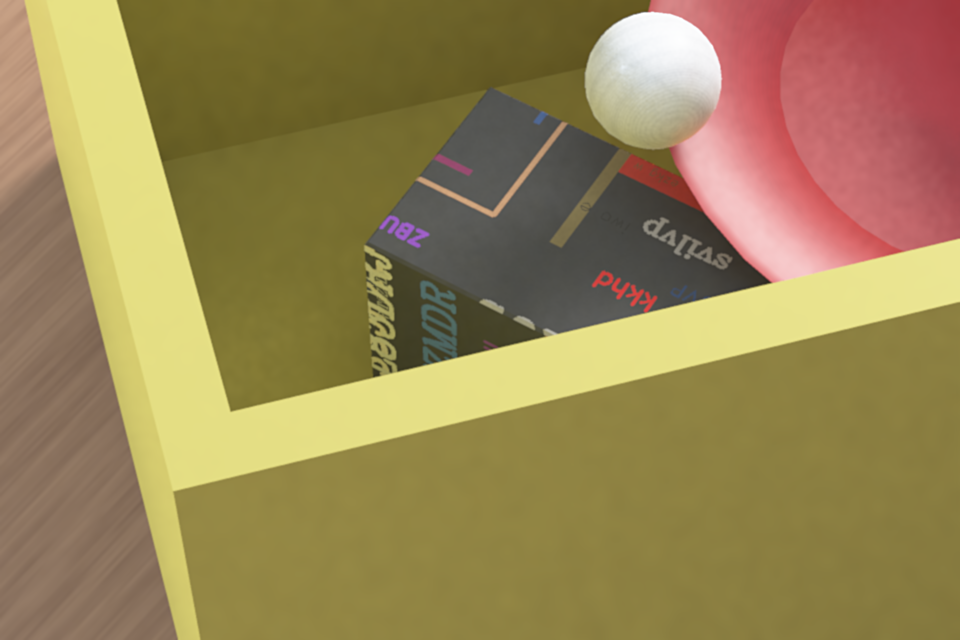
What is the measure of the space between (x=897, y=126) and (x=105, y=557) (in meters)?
0.236

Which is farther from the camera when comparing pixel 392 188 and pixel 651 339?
pixel 392 188

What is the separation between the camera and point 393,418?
0.493 meters

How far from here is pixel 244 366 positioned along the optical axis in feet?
2.498

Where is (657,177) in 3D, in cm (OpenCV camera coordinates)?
(4.5, -3.6, 70.3)

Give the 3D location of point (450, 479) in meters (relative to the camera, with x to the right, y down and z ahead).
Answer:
(-0.005, 0.029, 0.507)

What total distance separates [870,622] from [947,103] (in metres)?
0.169

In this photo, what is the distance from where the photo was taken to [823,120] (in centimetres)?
70.7

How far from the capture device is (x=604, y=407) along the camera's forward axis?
502 millimetres

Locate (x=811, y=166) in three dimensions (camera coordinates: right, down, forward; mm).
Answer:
(84, -39, 699)

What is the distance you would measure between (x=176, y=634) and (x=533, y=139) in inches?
6.23

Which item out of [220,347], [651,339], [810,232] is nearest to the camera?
[651,339]

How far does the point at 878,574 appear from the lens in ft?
1.926

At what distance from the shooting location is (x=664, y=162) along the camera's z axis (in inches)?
31.57

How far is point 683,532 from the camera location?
548 millimetres

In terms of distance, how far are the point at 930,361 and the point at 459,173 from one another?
0.209 metres

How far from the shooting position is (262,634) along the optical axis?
1.751ft

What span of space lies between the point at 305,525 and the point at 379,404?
0.095 ft

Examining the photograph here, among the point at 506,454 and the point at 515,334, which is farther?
the point at 515,334

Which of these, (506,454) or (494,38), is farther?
(494,38)

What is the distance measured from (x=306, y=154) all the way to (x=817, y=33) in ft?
0.538

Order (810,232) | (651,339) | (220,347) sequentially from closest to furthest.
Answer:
(651,339), (810,232), (220,347)

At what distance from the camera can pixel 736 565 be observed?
1.856ft
